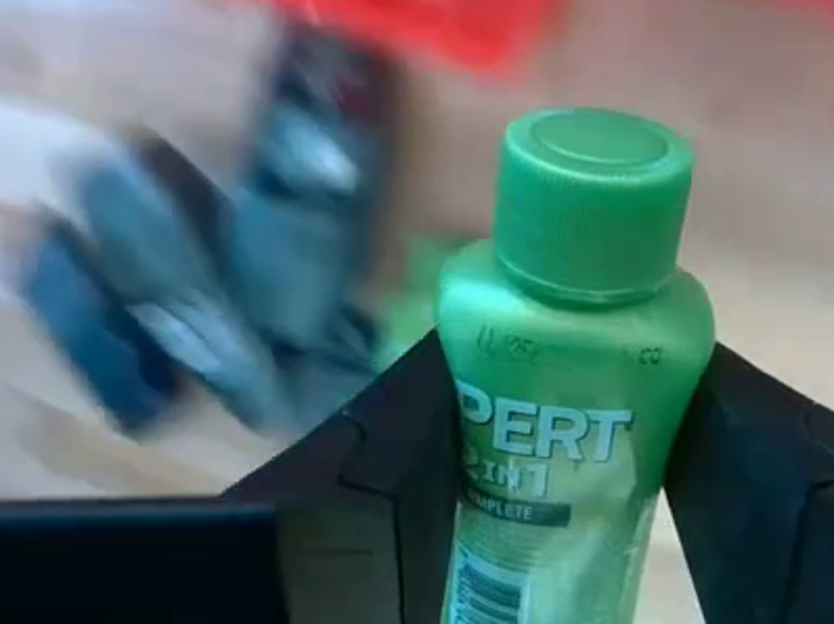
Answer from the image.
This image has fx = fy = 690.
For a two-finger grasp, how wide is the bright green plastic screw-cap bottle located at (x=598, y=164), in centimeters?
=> 2.2 centimeters
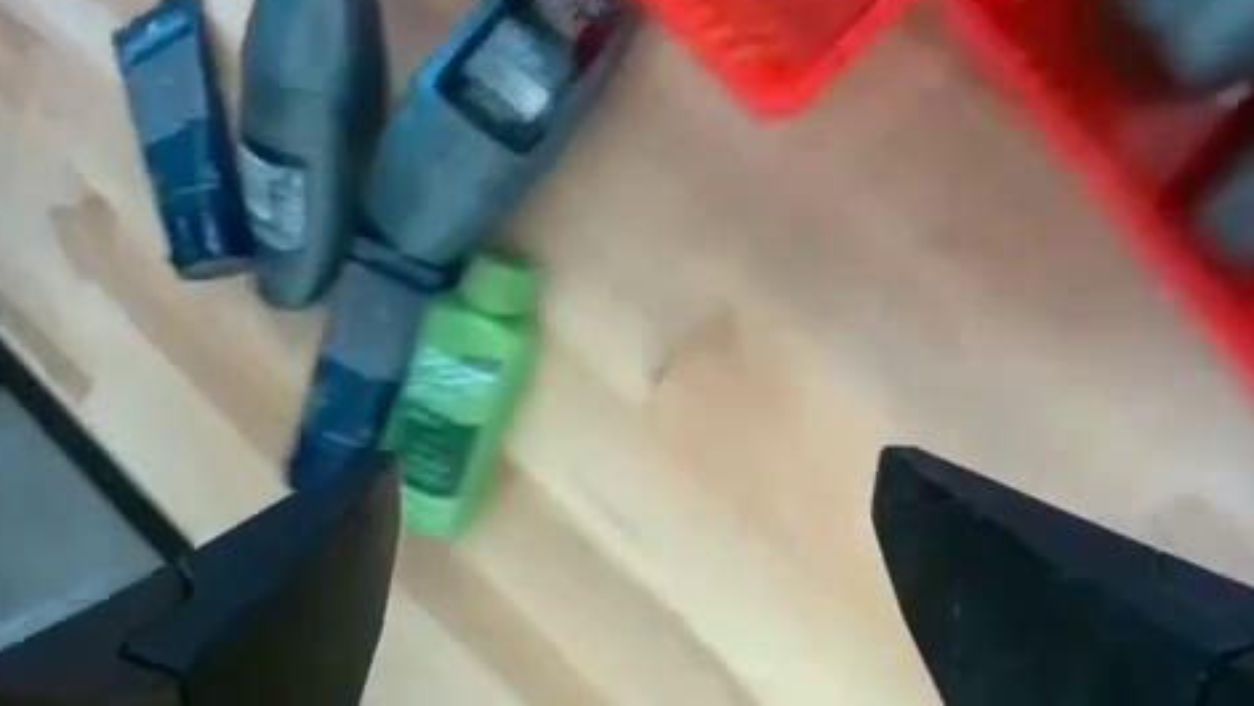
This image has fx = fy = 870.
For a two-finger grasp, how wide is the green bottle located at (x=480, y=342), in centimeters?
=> 3.5 centimeters
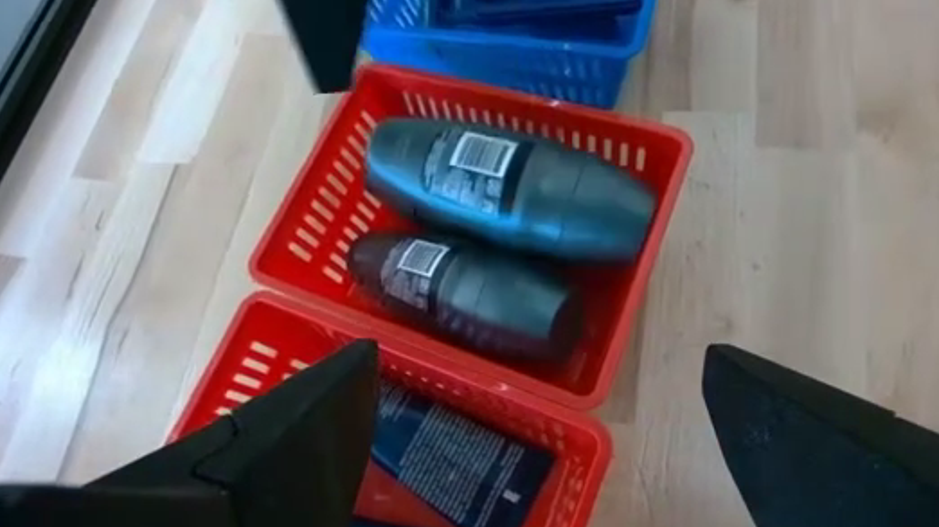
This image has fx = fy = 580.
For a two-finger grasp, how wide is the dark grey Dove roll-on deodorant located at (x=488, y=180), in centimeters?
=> 4.8 centimeters
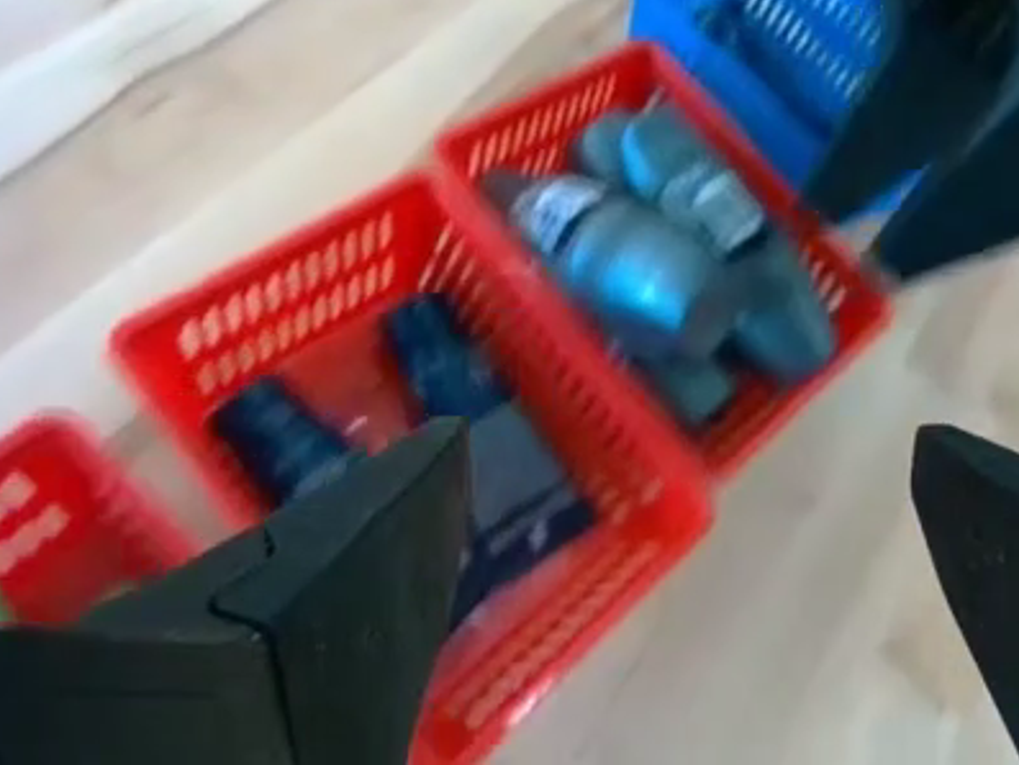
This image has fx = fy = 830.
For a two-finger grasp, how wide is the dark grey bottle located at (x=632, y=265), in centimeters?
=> 4.6 centimeters
